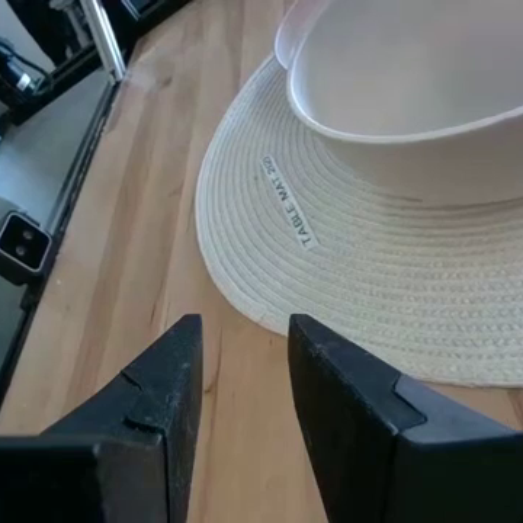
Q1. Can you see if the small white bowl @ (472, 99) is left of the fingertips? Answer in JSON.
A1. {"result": false}

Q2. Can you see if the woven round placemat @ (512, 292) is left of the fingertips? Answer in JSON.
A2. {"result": false}

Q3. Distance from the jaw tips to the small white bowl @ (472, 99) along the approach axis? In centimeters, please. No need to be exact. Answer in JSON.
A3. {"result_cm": 15}

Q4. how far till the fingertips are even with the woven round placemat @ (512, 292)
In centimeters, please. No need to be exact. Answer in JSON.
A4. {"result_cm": 6}

